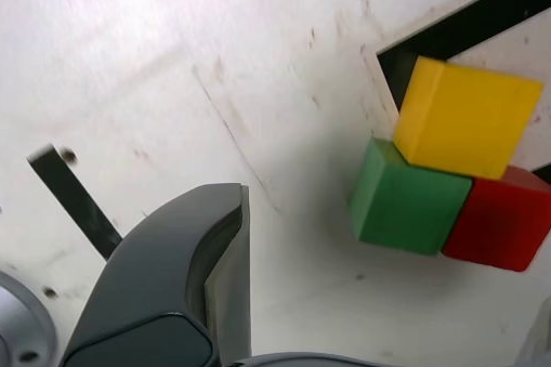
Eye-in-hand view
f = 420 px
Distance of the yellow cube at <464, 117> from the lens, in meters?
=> Around 0.173 meters
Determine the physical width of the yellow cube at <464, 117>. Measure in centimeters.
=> Around 5.2 centimeters
